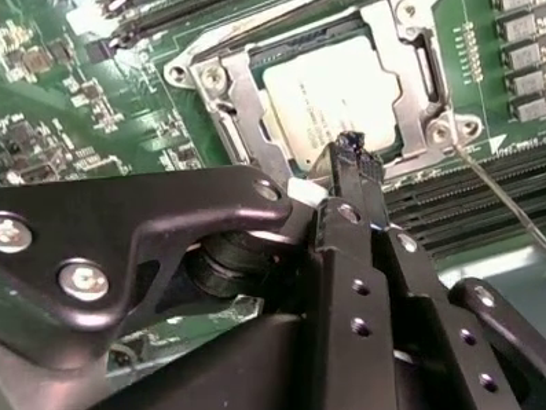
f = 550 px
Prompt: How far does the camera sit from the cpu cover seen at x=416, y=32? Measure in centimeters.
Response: 18.2 centimetres or so.

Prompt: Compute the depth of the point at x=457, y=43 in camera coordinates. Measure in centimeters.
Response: The camera is 18.6 centimetres from the point at x=457, y=43.

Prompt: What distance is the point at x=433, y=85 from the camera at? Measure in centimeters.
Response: Maybe 19.0 centimetres.

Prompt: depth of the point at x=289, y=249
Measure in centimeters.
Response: 11.3 centimetres, roughly.

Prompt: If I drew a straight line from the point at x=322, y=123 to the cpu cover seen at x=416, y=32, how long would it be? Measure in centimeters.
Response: It comes to 4.4 centimetres.

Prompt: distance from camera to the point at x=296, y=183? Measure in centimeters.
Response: About 13.9 centimetres.

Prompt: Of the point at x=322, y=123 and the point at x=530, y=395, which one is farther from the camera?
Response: The point at x=322, y=123 sits farther back.

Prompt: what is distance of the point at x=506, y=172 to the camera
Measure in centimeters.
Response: 20.9 centimetres or so.

